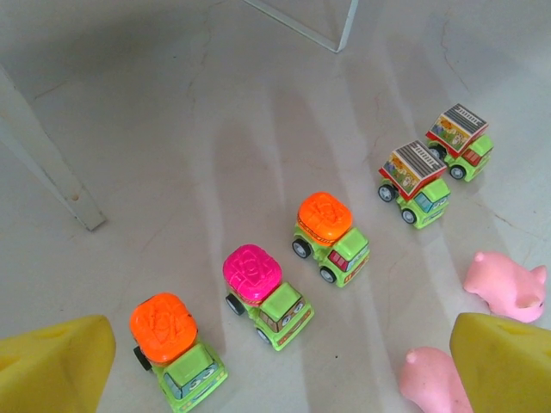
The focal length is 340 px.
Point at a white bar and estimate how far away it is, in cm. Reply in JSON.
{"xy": [31, 144], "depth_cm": 14.6}
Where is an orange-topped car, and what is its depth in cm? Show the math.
Position in the image: (325, 232)
Opposite edges: (299, 210), (361, 267)
Apparent size = √((361 - 299)² + (267 - 210)²) = 84 px
Real size ≈ 5.1 cm
Distance = focal length × real size / apparent size = 340 × 5.1 / 84 = 20.6 cm
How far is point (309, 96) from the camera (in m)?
0.302
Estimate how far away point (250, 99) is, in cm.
29.2
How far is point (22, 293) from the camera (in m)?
0.184
